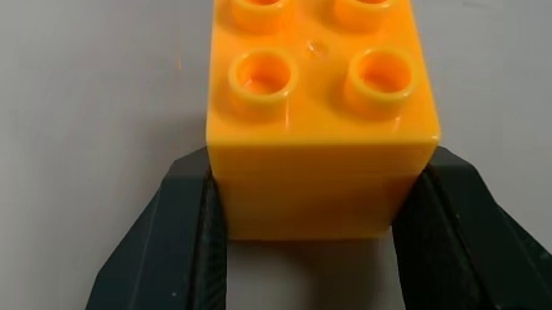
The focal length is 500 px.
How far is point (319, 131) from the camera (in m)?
0.071
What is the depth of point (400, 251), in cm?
8.7
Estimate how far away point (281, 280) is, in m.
0.088
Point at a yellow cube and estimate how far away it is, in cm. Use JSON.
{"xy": [324, 126], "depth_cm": 7.1}
